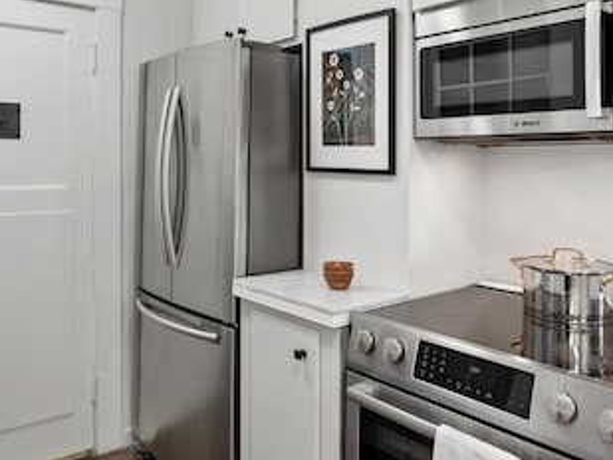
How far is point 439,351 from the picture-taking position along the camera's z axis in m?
1.58

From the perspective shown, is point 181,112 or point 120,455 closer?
point 181,112

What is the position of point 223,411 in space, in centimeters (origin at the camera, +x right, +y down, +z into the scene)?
(-31, 66, 234)

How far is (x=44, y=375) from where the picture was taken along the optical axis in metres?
2.78

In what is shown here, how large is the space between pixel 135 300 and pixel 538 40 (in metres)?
2.16

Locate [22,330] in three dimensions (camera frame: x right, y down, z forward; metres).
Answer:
(-1.24, 0.43, 2.69)

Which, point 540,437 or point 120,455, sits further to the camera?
point 120,455

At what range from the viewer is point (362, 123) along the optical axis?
209 centimetres

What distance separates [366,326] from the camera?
1.76 m

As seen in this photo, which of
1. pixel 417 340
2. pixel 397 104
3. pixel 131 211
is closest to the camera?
pixel 417 340

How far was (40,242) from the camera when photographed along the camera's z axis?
270 cm

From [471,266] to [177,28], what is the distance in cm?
191

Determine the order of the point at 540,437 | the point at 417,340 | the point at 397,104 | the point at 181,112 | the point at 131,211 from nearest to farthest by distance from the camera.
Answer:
the point at 540,437 < the point at 417,340 < the point at 397,104 < the point at 181,112 < the point at 131,211

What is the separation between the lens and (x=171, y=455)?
2.66m

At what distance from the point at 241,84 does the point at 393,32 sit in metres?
0.60

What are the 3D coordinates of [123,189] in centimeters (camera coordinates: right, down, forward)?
(-89, -21, 293)

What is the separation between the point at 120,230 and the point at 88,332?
1.60 ft

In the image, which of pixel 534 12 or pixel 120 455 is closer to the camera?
pixel 534 12

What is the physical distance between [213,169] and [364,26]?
0.79 meters

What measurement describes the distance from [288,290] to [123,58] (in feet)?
5.09

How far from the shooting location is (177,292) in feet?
8.44

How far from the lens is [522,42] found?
1678 millimetres

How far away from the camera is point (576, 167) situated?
197 cm
